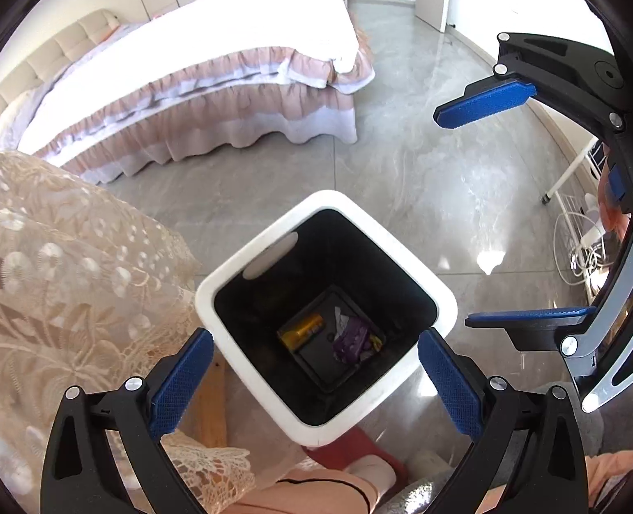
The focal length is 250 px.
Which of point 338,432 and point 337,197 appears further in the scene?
point 337,197

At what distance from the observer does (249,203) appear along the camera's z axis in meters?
0.65

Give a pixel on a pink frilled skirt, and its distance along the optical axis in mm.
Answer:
(214, 91), 505 mm

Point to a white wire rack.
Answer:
[580,235]

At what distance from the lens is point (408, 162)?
65.5cm

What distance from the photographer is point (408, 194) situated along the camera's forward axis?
0.61 metres

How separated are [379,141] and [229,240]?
1.704ft

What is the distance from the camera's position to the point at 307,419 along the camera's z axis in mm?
198

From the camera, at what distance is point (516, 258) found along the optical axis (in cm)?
51.3

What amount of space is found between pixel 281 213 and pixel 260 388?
48.1 centimetres

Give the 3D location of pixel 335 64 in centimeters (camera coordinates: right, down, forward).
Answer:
(4.0, -39.7, 41.0)

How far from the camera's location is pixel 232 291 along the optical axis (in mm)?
278

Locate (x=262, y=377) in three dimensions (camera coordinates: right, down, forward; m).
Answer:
(-0.050, 0.112, 0.214)

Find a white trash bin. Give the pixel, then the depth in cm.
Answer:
(444, 294), 22.0 cm

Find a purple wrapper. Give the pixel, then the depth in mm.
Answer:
(352, 343), 456 mm

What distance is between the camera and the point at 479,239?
1.790 ft

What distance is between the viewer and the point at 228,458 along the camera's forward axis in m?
0.12

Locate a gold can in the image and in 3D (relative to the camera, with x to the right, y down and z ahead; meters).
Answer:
(302, 331), at (-0.025, 0.140, 0.464)

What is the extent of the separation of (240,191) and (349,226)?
484 mm

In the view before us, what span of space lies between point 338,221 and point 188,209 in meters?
0.56

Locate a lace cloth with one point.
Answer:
(74,276)

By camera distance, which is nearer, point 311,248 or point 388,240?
point 388,240

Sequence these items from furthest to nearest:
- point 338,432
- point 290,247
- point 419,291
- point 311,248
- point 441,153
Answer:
1. point 441,153
2. point 311,248
3. point 290,247
4. point 419,291
5. point 338,432
